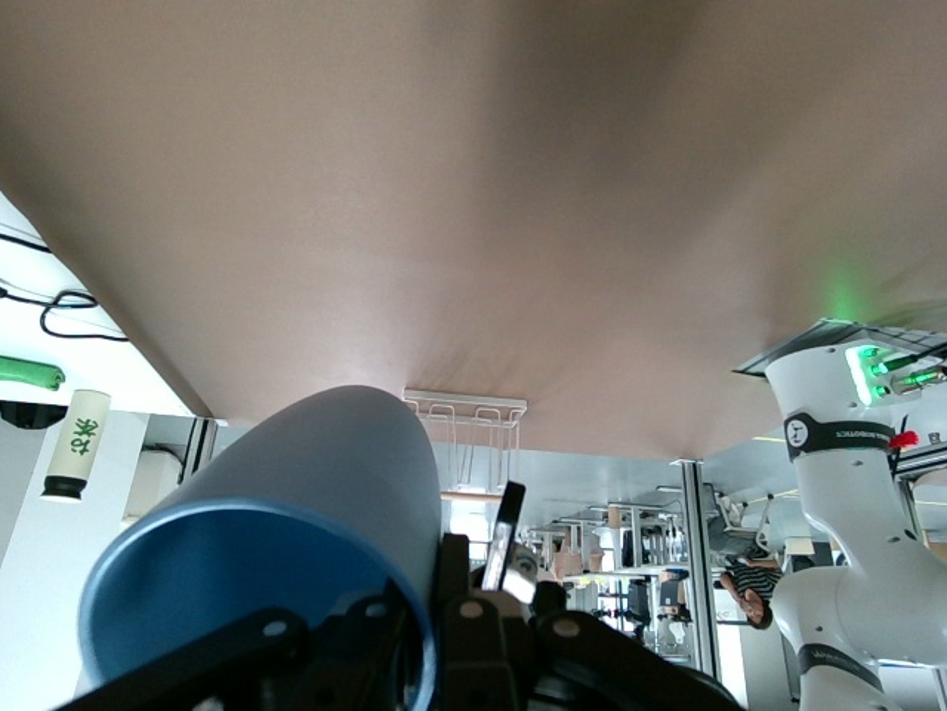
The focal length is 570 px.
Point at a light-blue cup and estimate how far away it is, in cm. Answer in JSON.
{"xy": [317, 510], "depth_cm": 11.9}
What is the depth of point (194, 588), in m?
0.163
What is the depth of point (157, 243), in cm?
63.0
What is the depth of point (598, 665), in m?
0.098
